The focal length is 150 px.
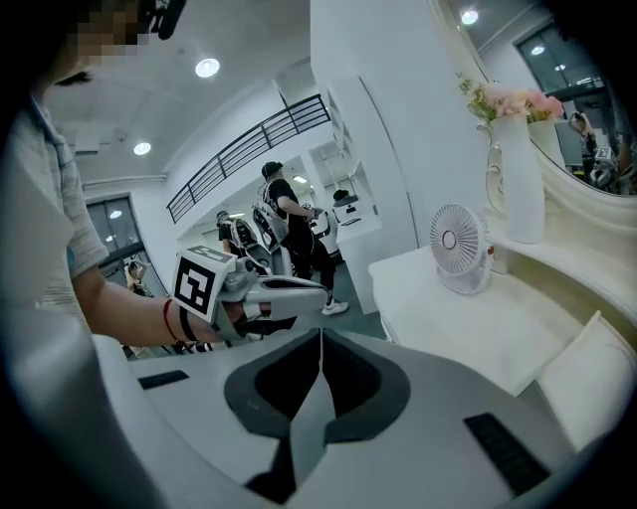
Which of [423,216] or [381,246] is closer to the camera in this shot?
[423,216]

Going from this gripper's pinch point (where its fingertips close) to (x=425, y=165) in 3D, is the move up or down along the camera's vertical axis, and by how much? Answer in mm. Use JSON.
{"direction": "up", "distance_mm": 498}

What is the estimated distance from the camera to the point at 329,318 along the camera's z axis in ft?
4.958

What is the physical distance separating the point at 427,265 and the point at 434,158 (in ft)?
1.677

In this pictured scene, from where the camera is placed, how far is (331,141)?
273.9 centimetres

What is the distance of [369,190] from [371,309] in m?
1.242

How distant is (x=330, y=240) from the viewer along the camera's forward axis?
8.900 feet

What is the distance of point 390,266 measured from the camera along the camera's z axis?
0.486 m

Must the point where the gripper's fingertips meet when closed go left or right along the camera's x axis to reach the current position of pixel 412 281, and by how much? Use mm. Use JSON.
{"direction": "right", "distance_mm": 255}

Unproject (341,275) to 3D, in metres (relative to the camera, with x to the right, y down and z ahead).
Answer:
(0.326, 0.344, 2.314)

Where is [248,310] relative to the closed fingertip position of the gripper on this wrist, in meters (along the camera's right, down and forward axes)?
(-0.076, 0.012, 0.050)

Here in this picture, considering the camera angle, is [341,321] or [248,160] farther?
[248,160]

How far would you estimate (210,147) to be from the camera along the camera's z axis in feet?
9.918

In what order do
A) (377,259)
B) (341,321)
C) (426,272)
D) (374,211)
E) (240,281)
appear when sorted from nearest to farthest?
(240,281) < (426,272) < (377,259) < (341,321) < (374,211)

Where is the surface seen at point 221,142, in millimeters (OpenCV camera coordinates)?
(-2619, -2934, 2975)

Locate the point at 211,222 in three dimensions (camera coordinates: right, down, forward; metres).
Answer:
(-3.664, -1.065, 4.319)

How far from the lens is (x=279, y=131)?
285.9cm

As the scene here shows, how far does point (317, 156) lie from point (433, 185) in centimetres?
354.1

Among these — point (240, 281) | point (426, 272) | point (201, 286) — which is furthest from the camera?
point (426, 272)

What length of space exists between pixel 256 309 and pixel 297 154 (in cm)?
356.5

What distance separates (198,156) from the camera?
3.112m

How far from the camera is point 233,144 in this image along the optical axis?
9.790 feet

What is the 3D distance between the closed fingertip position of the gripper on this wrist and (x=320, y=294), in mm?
77

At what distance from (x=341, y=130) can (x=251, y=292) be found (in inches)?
56.00

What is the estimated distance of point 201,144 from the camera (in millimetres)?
2999

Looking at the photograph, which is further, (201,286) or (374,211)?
(374,211)

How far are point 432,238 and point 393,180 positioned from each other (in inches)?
31.03
